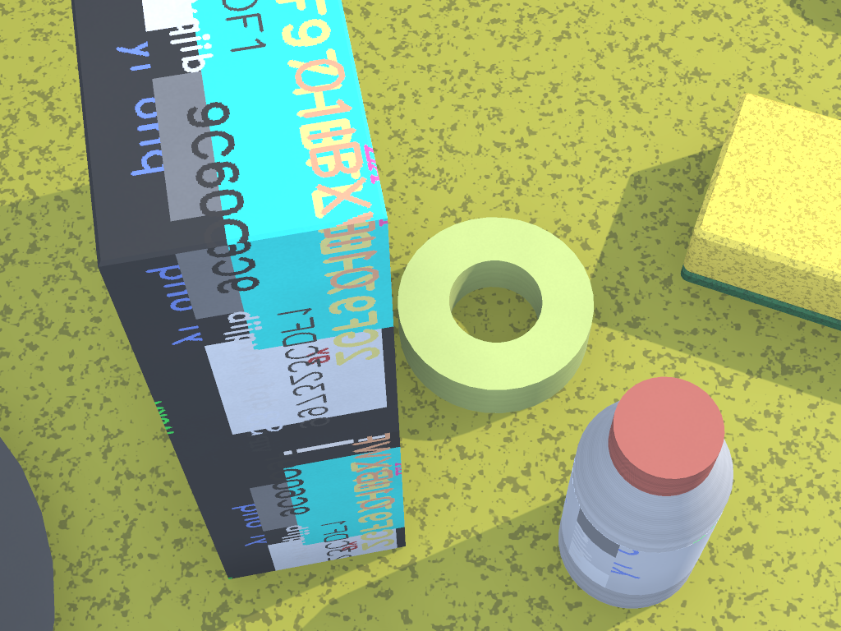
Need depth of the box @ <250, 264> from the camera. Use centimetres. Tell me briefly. About 29.6 cm.
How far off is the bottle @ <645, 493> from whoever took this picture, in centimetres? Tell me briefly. Approximately 39.4 cm.
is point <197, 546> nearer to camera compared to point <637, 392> No
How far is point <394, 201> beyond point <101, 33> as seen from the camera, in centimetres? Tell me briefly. It's 22.2 cm farther away.
